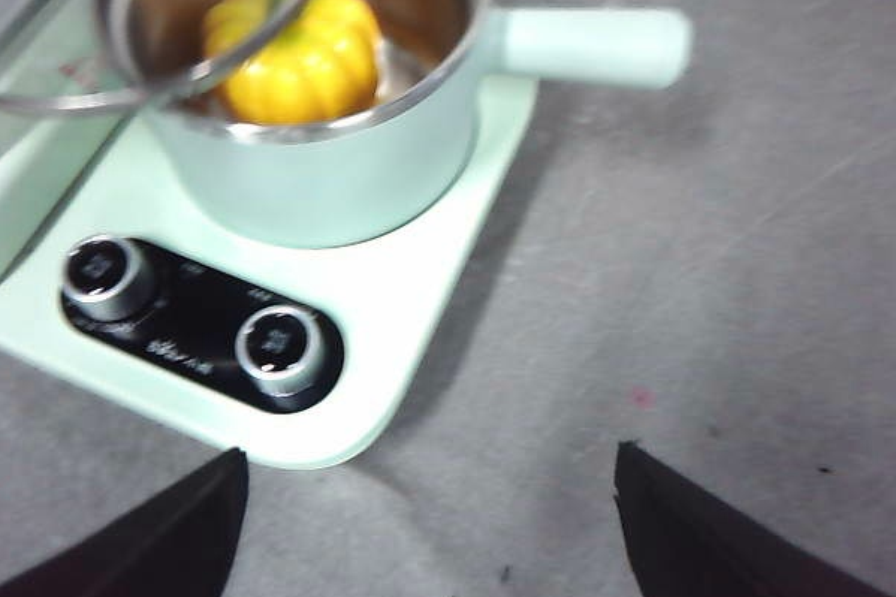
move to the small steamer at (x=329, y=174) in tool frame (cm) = left: 3.9, up: 2.5, forward: 15.7
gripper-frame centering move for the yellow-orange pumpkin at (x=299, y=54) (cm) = left: 5.7, up: 6.7
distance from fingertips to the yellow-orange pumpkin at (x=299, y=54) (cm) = 23.2
